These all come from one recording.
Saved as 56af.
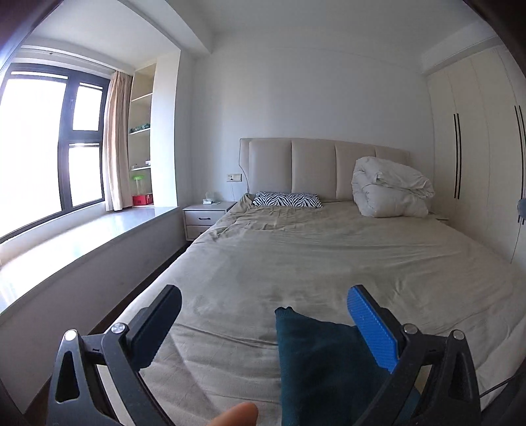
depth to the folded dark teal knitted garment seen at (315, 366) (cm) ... 25.2
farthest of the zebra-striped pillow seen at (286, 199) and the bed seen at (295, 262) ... zebra-striped pillow
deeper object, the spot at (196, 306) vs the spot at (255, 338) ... spot at (196, 306)
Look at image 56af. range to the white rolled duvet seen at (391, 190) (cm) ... 123.7
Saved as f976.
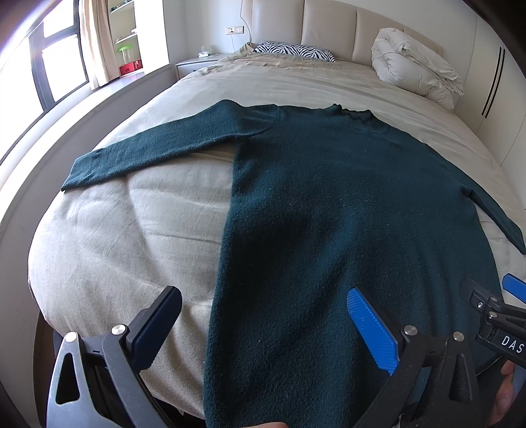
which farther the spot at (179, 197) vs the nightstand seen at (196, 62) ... nightstand seen at (196, 62)
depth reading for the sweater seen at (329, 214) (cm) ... 22.8
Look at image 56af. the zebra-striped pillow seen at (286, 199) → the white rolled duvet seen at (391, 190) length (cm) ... 90.9
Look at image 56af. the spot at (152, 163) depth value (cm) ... 208.4
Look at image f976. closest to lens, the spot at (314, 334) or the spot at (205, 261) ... spot at (314, 334)
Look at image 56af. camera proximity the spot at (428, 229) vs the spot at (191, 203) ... spot at (428, 229)
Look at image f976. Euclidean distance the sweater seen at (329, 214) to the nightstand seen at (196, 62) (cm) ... 189.5
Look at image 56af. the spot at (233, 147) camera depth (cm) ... 233.6
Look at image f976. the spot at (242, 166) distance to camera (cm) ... 26.4
